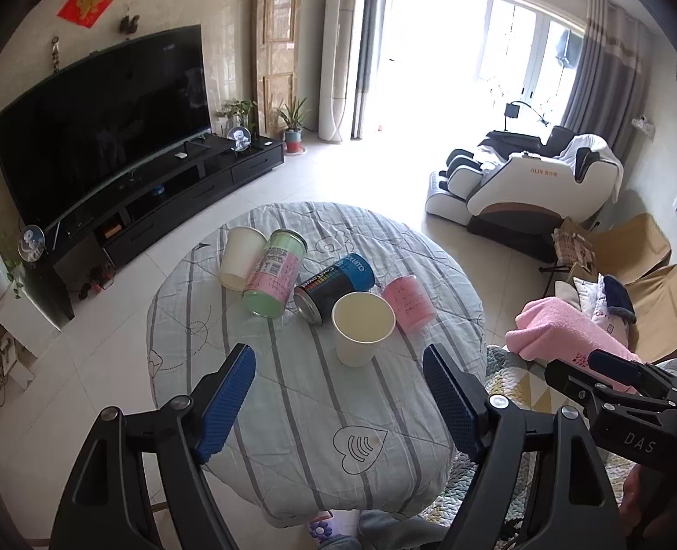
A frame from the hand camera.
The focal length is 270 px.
distance camera to the round table located at (299, 408) (centimetres) = 30.8
farther target (the dark blue can located at (334, 285), the massage chair located at (532, 192)) = massage chair
distant one of the green-and-pink canister located at (275, 274), the TV stand located at (167, 197) = TV stand
the point at (225, 493) or the white paper cup located at (362, 333) nearer camera = white paper cup located at (362, 333)
lens-to-point at (509, 315) distance (centimetres) = 131.1
viewer distance to the pink cup located at (409, 302) (centimetres) = 37.0
distance camera to the point at (320, 229) (centimetres) = 53.7
